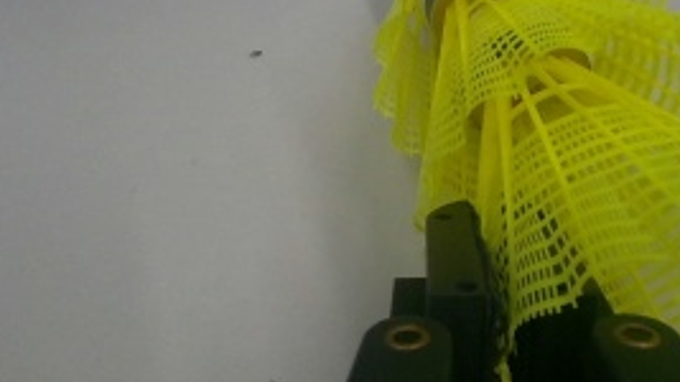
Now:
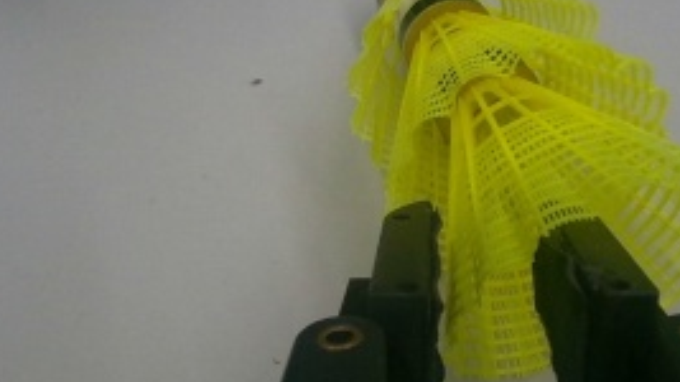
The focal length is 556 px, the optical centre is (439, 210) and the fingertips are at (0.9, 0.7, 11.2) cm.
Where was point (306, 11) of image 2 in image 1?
out of view
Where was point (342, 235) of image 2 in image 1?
[363, 232]
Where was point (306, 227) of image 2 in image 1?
[321, 222]
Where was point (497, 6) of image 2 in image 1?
out of view
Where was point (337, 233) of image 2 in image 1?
[356, 229]
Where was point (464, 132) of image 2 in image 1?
[499, 123]
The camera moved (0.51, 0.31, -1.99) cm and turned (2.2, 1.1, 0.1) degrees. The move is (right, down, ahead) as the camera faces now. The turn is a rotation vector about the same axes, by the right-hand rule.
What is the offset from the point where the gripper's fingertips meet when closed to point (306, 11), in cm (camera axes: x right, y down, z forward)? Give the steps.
In image 1: out of view, so can't triangulate
Estimated depth: about 18.5 cm
Right of the camera = (x - centre x) * depth / focal length = (306 - 439) * 18.5 / 556 = -4.4 cm
Down from the camera = (y - centre y) * depth / focal length = (11 - 210) * 18.5 / 556 = -6.6 cm
Offset = (right, down, depth) - fingertips = (-4.4, -6.6, 18.5) - (0.9, 0.7, 11.2) = (-5.3, -7.3, 7.3) cm
Between the fingers? no
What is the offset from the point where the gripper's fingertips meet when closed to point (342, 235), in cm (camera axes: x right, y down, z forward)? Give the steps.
In image 1: (363, 232)
Lens distortion: small
With the camera's turn undone = (363, 232) rotated by (-2.2, -1.1, -0.1) degrees = (352, 254)
Parallax in y = 254 - 235 = 19 px
Pixels from centre = 254 - 210 = 44 px
Depth = (focal length * move down - pixels from centre * move ahead) / parallax = (556 * 0.31 - 44 * (-1.99)) / 19 = (172.36 - (-87.56)) / 19 = 259.92 / 19 = 13.7 cm
Right of the camera = (x - centre x) * depth / focal length = (342 - 439) * 13.7 / 556 = -2.4 cm
Down from the camera = (y - centre y) * depth / focal length = (235 - 210) * 13.7 / 556 = 0.6 cm
Offset = (right, down, depth) - fingertips = (-2.4, 0.6, 13.7) - (0.9, 0.7, 11.2) = (-3.3, -0.1, 2.5) cm
Between the fingers? no
